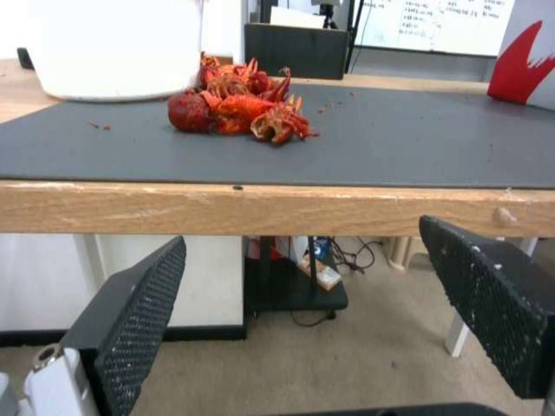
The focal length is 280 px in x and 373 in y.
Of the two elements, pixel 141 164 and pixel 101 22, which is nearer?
pixel 141 164

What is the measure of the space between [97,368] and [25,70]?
2.060ft

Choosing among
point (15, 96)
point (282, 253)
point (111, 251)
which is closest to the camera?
point (15, 96)

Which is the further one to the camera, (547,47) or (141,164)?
(547,47)

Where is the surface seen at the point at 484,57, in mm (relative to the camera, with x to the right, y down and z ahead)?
(1913, -1053, 2512)

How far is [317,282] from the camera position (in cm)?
121.2

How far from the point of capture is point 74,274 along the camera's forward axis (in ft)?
3.091

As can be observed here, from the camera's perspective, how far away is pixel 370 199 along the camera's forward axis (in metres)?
0.165

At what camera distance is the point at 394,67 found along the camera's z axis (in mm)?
2679

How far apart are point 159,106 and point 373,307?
1.168 metres

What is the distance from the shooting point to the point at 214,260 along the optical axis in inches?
38.08

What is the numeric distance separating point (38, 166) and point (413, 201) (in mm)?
228

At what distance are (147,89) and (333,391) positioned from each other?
90.6cm

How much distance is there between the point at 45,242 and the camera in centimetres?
89.9

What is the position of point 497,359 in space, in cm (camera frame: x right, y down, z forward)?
(6.2, 3.1, 7.7)

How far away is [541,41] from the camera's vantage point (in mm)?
437

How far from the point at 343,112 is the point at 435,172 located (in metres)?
0.156

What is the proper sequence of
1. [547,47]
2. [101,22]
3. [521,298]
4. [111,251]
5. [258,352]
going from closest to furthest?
[521,298] < [101,22] < [547,47] < [111,251] < [258,352]

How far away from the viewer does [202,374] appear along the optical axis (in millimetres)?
963

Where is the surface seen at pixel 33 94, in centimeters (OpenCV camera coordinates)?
(-29.6, -10.8, 34.1)

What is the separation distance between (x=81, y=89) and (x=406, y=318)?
1.276 m

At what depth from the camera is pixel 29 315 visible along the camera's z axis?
3.236 ft

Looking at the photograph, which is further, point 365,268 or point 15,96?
point 365,268
